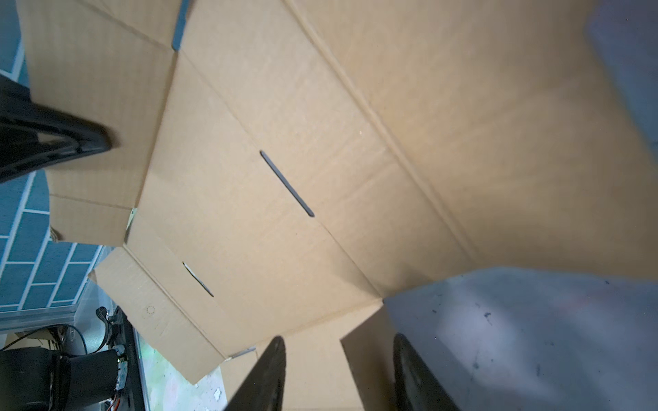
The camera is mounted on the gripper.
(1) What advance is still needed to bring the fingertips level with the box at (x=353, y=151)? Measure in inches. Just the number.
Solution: 1.2
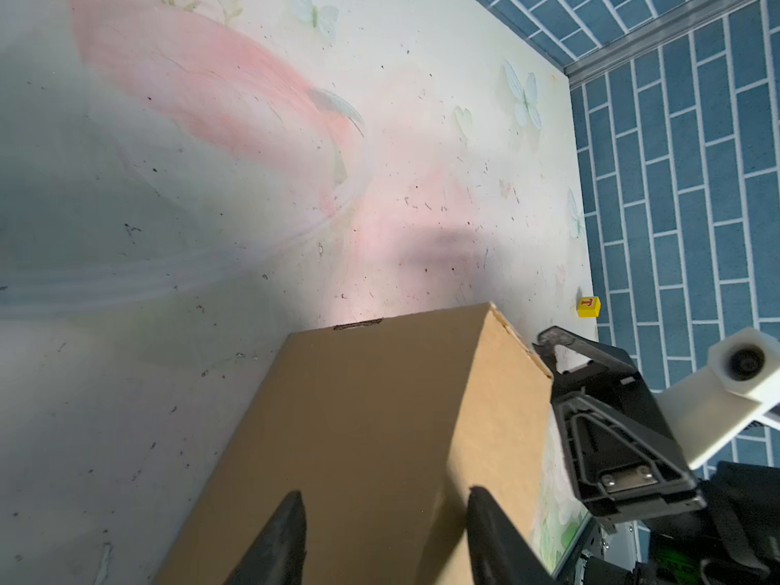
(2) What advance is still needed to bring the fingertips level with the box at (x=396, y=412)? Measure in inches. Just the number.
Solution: 1.3
